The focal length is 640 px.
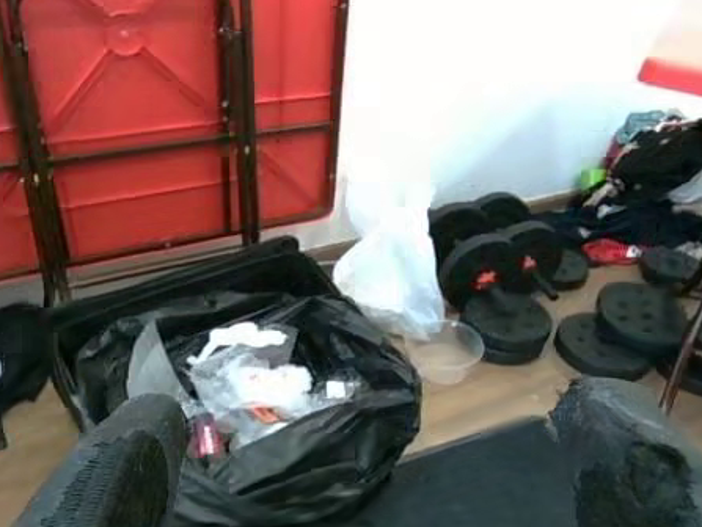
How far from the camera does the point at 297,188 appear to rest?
1432mm

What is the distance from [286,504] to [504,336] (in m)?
0.690

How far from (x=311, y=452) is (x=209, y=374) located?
8.60 inches

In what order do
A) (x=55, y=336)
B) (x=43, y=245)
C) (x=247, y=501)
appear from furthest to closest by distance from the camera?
(x=43, y=245) → (x=55, y=336) → (x=247, y=501)

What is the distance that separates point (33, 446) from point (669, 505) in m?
1.252

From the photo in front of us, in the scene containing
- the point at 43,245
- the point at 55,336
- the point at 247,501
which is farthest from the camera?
the point at 43,245

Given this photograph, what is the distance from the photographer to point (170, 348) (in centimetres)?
102.3

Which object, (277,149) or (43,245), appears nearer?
(43,245)

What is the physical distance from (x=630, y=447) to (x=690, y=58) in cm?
91.1

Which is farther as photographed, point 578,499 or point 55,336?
point 55,336

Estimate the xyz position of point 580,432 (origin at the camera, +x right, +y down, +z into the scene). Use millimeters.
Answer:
(34, 25, 93)

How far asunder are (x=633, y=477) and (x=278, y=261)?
108.1 cm

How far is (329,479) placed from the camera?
93.3 centimetres

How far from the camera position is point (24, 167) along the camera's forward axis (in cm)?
106.8

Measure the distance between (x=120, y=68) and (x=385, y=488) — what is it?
84.8cm

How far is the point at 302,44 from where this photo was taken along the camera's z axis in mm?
1278

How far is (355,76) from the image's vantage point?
1.433 meters

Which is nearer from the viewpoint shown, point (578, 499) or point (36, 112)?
point (578, 499)

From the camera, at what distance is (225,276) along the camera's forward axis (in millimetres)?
1099

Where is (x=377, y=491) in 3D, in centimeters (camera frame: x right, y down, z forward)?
(4.2, 36.2, 99.1)

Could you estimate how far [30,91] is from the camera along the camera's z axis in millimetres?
1032

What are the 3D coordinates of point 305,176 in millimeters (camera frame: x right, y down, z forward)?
(-101, -190, 1426)

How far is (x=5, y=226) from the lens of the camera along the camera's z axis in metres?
1.152
